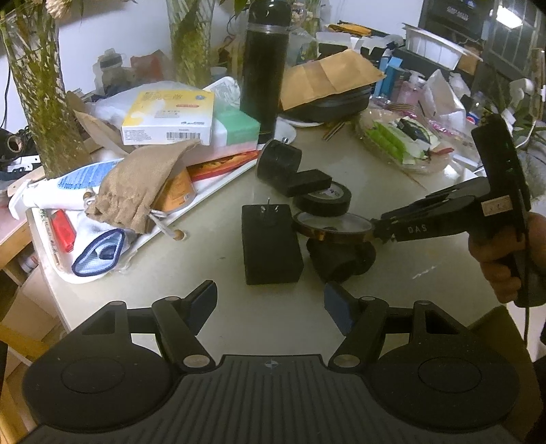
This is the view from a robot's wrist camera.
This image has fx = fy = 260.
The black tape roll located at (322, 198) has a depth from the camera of 29.0 centimetres.
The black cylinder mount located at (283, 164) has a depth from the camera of 30.3 centimetres.
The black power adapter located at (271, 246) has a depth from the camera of 24.1 centimetres.
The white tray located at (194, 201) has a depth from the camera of 28.0 centimetres.
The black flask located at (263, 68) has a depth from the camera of 31.8 centimetres.
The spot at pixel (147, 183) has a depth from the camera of 22.1 centimetres.
